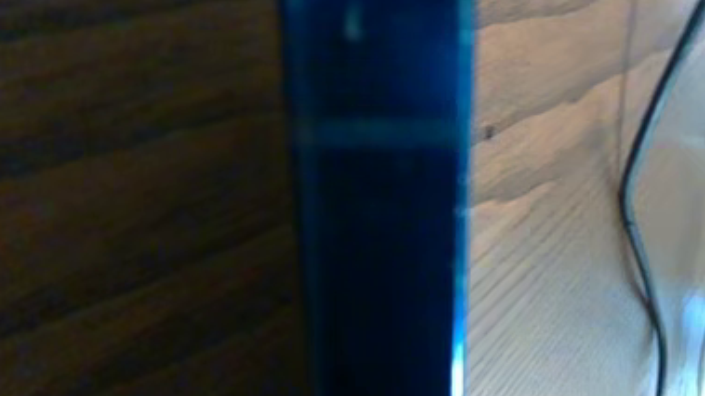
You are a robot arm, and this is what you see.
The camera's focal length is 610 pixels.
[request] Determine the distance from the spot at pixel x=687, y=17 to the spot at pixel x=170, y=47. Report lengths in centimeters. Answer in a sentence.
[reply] The distance is about 24.6 cm.
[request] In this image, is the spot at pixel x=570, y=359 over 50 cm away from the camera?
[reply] No.
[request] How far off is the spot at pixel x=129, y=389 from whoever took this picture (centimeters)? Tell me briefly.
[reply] Roughly 8.4 cm from the viewpoint.
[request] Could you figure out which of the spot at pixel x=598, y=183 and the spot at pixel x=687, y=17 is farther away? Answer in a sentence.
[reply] It's the spot at pixel x=687, y=17.
